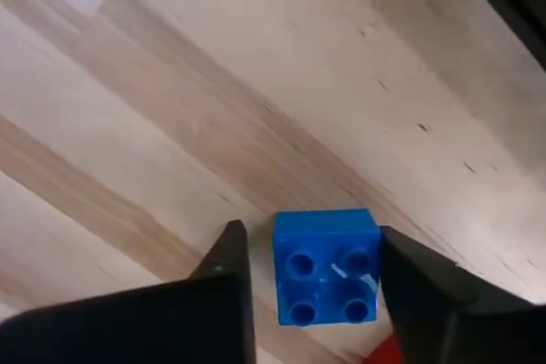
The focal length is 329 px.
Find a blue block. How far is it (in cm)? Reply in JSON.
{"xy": [325, 265], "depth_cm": 9.0}
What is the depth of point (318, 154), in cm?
9.9
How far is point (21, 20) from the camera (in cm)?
8.3
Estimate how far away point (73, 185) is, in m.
0.10
